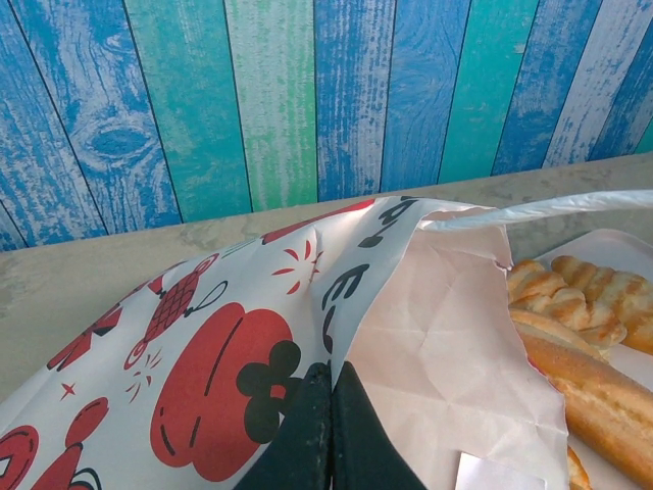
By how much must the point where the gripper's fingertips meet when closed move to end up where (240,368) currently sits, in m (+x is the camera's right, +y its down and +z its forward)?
(-0.029, 0.007, 0.035)

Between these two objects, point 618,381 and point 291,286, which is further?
point 618,381

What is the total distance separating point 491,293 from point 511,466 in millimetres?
75

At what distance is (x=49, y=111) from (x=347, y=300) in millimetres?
457

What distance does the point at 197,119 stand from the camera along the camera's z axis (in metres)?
0.466

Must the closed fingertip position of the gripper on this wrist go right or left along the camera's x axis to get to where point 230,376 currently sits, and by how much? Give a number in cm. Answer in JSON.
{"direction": "left", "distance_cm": 3.3}

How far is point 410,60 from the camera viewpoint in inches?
19.31

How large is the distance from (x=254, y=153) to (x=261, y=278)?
1.267 feet

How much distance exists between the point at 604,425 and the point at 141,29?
20.76 inches

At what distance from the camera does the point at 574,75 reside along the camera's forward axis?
563 millimetres

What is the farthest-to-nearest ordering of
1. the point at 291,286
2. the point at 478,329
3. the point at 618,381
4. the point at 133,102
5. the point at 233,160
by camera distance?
the point at 233,160 > the point at 133,102 > the point at 618,381 > the point at 478,329 > the point at 291,286

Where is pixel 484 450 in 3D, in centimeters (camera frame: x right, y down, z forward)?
(6.5, 8.5, 16.4)

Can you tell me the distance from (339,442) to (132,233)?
0.512 m

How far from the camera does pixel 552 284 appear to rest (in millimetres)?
376

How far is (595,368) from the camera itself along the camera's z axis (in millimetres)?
296

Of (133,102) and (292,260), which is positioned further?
(133,102)

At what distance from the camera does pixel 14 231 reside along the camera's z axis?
48.3 centimetres

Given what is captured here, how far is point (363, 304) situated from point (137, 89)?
17.03 inches

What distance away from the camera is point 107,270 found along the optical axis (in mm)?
454

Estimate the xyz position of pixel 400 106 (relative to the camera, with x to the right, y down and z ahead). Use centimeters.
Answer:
(9.5, -18.3, 52.4)

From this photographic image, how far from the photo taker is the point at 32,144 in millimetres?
433

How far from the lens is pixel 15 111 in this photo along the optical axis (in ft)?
1.345

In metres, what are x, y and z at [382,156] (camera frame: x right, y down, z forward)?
(0.076, -0.125, 0.563)

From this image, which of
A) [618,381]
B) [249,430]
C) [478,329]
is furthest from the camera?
[618,381]

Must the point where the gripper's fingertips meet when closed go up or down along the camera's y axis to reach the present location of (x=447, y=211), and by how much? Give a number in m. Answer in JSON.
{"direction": "up", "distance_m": 0.045}

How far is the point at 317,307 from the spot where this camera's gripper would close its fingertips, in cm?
3.5
